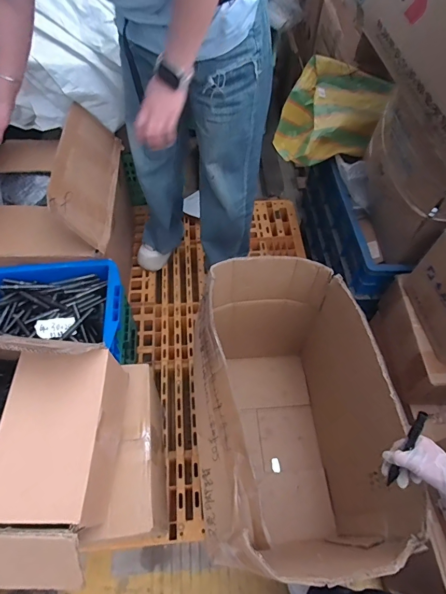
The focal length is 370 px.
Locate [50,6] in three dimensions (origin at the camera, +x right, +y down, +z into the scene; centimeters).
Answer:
(-48.5, -81.5, 105.1)

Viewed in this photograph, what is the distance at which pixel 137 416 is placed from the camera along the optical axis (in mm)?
806

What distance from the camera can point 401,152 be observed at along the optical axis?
0.822m

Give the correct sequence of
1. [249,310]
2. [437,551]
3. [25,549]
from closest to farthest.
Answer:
[25,549], [437,551], [249,310]

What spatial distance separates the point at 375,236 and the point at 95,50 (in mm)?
966

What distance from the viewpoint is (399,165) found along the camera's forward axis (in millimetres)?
835

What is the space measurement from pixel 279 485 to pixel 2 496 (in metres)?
0.709

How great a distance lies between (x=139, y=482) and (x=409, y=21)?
996 mm

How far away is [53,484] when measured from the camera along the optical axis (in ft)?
1.869

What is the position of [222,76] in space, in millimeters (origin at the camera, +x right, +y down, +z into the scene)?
(-1, -444, 756)

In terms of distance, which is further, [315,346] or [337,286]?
[315,346]

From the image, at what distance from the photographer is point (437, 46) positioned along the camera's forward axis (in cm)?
60.4

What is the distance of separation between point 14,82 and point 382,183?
2.988ft

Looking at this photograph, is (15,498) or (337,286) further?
(337,286)

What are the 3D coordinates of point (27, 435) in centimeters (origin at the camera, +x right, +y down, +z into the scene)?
(-30.9, 22.0, 59.4)

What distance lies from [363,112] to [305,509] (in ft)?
3.856

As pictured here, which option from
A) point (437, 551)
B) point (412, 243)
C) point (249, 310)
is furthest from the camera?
point (249, 310)

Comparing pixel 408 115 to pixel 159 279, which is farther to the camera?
pixel 159 279

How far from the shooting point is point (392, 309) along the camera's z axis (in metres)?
1.028

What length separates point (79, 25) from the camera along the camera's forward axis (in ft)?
3.441

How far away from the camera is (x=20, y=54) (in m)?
0.839

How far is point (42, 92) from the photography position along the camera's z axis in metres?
1.095

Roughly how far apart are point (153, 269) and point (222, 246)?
1.147 ft
